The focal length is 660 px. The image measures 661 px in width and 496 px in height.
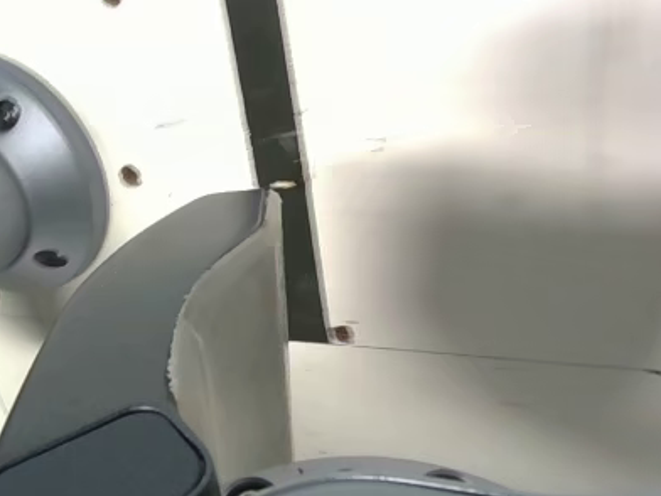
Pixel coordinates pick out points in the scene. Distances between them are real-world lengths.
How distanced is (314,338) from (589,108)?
13.3 cm

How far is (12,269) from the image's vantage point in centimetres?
26.5

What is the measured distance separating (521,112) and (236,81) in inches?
3.71

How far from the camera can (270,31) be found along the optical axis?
0.216 meters

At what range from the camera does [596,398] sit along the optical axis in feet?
0.818

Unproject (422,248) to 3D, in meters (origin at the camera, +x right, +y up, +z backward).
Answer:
(0.032, 0.000, -0.239)

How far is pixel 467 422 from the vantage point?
27.0cm

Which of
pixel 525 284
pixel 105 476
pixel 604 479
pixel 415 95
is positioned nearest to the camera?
pixel 105 476

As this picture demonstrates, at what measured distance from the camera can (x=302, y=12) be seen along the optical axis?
0.692 ft

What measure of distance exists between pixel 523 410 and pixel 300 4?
0.561 ft

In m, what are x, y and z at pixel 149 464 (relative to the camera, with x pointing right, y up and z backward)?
(-0.019, -0.022, -0.065)

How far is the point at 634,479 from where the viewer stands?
262 mm

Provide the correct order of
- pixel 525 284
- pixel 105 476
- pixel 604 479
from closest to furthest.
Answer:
pixel 105 476
pixel 525 284
pixel 604 479

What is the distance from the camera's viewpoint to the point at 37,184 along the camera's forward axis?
0.246m

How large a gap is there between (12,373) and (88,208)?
0.439ft

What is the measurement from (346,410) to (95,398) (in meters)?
0.220

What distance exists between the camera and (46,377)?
7.7cm

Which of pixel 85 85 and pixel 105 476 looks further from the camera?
pixel 85 85

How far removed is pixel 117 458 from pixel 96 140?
0.685 feet

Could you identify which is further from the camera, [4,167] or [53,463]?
[4,167]

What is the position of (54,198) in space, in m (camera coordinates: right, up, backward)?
(-0.108, 0.020, -0.250)

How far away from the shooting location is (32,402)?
0.241 ft

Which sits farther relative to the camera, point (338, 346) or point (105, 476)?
point (338, 346)
